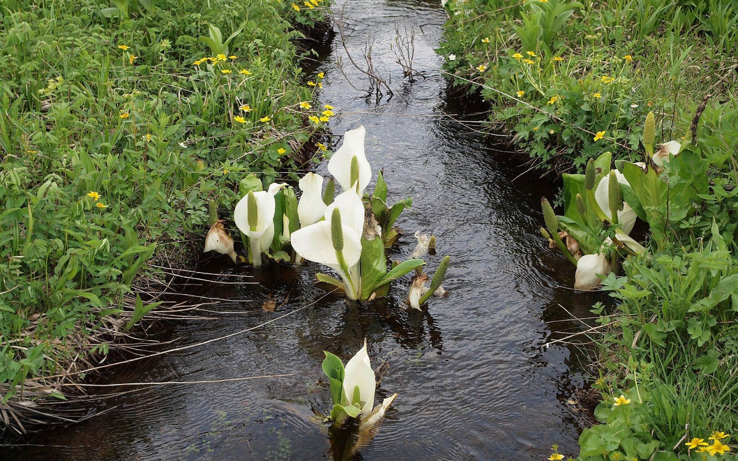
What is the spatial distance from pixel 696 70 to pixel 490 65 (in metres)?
1.57

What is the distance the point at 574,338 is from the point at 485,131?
259 cm

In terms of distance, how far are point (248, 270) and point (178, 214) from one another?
1.82 feet

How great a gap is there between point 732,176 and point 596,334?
38.7 inches

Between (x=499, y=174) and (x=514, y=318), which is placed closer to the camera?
(x=514, y=318)

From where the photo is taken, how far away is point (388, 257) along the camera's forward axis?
4004 millimetres

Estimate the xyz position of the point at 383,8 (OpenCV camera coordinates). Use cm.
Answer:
(17, -276, 835)

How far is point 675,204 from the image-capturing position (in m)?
3.22

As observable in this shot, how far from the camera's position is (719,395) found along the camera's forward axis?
8.10 ft

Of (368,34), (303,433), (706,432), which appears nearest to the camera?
(706,432)

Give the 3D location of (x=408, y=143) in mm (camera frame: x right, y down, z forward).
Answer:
(316, -687, 5328)

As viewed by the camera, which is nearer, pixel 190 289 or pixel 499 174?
pixel 190 289

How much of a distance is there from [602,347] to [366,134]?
9.75ft

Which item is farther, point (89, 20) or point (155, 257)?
point (89, 20)

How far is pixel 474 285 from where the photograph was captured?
3758 mm

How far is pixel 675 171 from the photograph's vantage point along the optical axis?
310 cm

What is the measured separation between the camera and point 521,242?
414cm

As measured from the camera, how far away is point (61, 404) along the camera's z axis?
2855mm

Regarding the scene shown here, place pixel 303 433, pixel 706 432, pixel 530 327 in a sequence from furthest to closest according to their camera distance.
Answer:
pixel 530 327 > pixel 303 433 > pixel 706 432

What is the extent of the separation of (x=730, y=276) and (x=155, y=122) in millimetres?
2961

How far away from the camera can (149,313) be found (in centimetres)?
343

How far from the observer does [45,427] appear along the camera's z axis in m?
2.77

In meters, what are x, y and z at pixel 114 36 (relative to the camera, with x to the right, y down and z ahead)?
(-1.85, -1.41, 4.88)
